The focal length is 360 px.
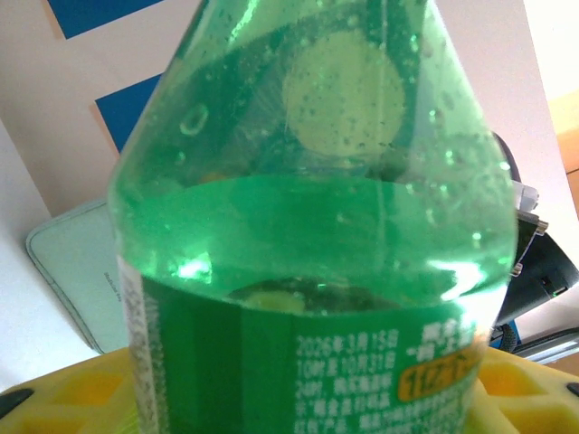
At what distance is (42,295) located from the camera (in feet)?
1.71

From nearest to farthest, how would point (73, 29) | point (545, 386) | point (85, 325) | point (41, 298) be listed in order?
point (545, 386) → point (41, 298) → point (85, 325) → point (73, 29)

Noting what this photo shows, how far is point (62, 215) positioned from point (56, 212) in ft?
0.45

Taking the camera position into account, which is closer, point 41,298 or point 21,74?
point 41,298

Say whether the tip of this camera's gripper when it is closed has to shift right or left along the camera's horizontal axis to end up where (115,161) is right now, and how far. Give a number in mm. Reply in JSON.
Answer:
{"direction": "left", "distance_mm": 328}

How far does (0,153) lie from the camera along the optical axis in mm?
549

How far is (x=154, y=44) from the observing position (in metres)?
0.63

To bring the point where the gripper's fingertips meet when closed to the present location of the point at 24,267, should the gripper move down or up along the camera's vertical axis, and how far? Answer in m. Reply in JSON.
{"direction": "down", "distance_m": 0.039}

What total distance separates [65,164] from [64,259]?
222 mm

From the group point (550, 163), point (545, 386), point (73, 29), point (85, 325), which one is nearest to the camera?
point (545, 386)

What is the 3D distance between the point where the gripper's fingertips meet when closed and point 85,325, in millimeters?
593

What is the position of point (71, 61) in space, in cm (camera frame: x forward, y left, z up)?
(62.9, 39.0, 27.8)

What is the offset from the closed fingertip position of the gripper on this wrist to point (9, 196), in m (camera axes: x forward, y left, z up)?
(0.439, 0.426, 0.065)

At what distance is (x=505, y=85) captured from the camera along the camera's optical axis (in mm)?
665

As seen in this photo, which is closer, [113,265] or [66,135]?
[113,265]

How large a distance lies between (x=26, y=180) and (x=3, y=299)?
217mm

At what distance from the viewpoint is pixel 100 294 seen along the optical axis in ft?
1.80

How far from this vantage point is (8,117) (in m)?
0.63

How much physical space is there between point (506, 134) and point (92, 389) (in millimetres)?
785

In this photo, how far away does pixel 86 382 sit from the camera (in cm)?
7.1

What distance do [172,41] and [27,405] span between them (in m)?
0.69

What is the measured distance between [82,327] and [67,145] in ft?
1.09

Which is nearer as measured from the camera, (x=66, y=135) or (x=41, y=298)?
(x=41, y=298)

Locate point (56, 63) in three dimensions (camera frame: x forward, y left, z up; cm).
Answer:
(62.8, 41.7, 27.3)

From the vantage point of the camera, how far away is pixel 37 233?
515 millimetres

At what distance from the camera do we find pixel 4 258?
18.98 inches

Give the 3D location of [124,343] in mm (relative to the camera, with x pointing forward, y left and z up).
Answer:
(581, 272, -208)
